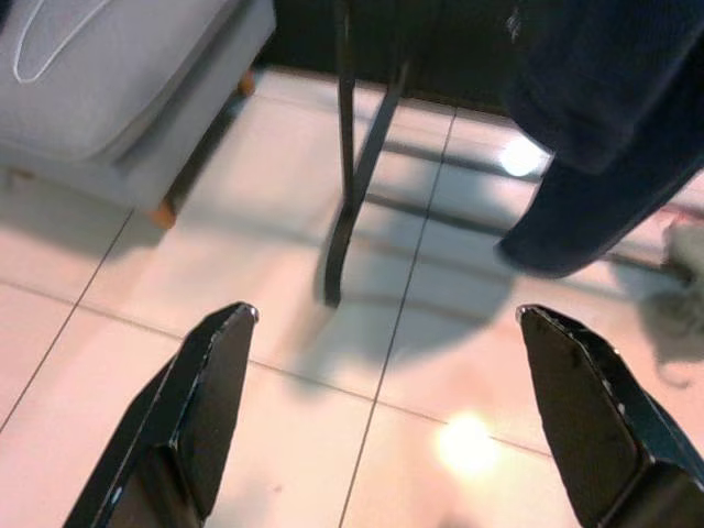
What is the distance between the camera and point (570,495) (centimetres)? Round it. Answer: Around 8 cm.
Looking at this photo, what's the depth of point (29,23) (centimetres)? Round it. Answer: It's 59 cm away.
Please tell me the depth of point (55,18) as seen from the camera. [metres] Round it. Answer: Maybe 0.61 m.
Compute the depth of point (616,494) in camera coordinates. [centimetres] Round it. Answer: Point (616,494) sits about 7 cm away.
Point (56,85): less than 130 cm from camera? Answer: yes
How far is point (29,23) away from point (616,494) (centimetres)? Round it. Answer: Around 78 cm.
